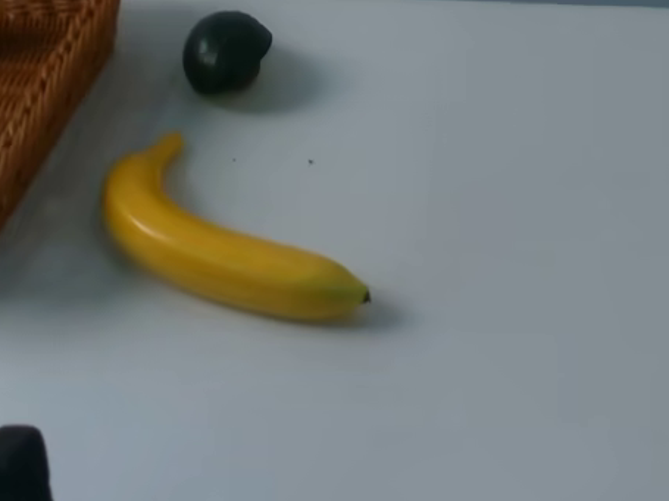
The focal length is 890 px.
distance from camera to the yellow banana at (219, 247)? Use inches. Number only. 18.0
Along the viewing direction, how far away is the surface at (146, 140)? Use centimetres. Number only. 56.5
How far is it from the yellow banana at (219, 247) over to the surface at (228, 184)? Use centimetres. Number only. 8.6
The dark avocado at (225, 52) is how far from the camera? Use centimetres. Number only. 57.5
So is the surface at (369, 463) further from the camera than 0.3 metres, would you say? Yes
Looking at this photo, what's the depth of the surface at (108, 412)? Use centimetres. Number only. 43.9
